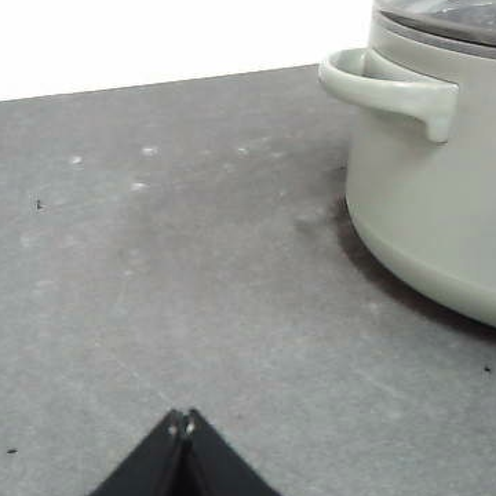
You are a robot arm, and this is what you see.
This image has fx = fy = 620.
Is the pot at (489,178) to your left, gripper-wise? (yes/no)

No.

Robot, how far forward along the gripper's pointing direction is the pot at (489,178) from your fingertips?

0.147 m.

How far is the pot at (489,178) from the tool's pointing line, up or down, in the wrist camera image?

Up by 0.029 m.

